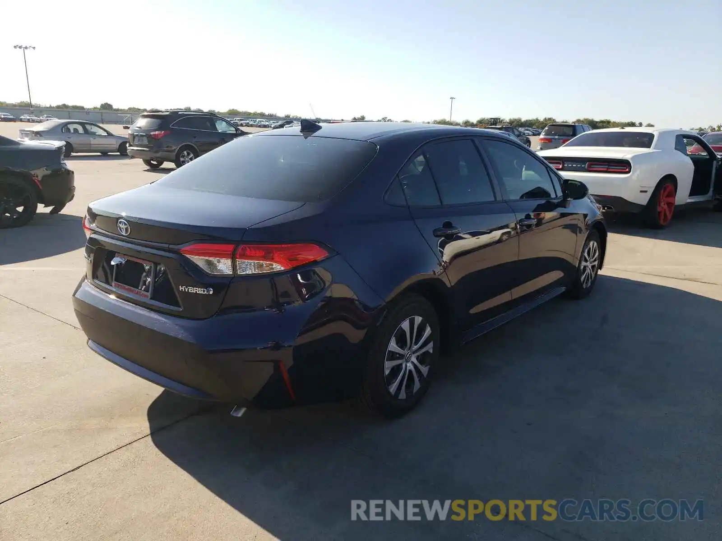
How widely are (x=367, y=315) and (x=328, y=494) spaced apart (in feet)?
2.86

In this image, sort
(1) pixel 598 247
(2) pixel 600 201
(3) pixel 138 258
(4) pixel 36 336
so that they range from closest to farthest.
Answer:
1. (3) pixel 138 258
2. (4) pixel 36 336
3. (1) pixel 598 247
4. (2) pixel 600 201

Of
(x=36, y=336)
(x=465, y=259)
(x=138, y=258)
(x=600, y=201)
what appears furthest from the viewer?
(x=600, y=201)

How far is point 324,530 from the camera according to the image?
2475 millimetres

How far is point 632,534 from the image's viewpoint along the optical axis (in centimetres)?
250

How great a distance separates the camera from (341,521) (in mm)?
2533

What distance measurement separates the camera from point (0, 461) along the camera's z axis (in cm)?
291

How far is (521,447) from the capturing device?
3119mm

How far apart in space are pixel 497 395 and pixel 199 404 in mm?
1885

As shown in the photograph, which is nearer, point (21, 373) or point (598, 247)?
point (21, 373)

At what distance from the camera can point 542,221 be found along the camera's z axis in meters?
4.59

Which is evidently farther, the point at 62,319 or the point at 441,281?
the point at 62,319

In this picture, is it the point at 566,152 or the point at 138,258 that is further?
the point at 566,152

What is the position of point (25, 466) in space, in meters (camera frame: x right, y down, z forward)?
(-1.67, 0.98, 2.88)

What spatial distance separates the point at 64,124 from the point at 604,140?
65.0 feet

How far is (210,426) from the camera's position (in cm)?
330

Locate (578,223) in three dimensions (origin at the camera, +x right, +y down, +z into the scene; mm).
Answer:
(1983, -425, 5254)

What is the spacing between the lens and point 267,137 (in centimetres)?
402

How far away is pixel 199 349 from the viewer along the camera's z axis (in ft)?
8.64

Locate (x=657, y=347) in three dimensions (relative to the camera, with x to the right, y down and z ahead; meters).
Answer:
(2.33, 0.61, 4.53)

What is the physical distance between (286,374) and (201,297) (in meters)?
0.53

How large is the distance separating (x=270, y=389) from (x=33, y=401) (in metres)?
1.77

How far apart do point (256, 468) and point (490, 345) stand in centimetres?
231
